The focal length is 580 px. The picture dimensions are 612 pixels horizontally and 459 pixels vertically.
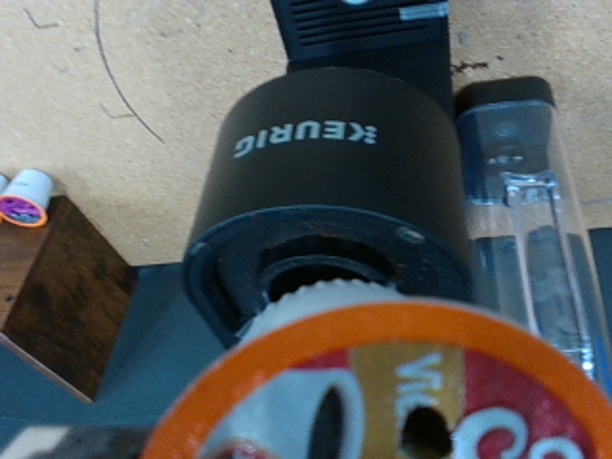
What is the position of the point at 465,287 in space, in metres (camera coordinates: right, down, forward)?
(0.058, 0.023, 0.228)

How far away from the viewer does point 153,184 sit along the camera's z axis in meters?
0.618

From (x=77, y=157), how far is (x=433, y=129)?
457 millimetres

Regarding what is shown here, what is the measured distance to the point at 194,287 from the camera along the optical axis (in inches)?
9.70

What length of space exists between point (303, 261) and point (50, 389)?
1.848 ft

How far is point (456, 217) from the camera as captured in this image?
22.7 centimetres

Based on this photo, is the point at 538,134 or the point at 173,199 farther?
the point at 173,199

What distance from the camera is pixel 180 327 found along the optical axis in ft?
2.195

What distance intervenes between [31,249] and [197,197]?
17.3 cm

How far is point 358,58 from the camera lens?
16.77 inches

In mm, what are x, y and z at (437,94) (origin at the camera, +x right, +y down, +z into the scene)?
(80, -88, 387)

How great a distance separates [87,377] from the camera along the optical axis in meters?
0.648

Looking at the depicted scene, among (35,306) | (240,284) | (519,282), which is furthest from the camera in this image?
(35,306)

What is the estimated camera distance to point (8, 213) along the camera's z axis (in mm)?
605

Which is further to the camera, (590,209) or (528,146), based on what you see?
(590,209)

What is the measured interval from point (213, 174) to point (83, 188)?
1.459 feet

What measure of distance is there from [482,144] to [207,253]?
0.287 m

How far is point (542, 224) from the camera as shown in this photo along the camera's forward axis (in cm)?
33.4

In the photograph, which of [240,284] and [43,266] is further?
[43,266]

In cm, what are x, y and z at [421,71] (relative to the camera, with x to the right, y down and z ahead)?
(7.3, -10.8, 40.2)

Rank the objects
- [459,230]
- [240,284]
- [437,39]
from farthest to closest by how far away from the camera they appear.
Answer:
[437,39] > [240,284] > [459,230]

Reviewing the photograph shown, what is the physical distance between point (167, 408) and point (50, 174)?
272 mm

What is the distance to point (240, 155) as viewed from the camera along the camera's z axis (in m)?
0.230
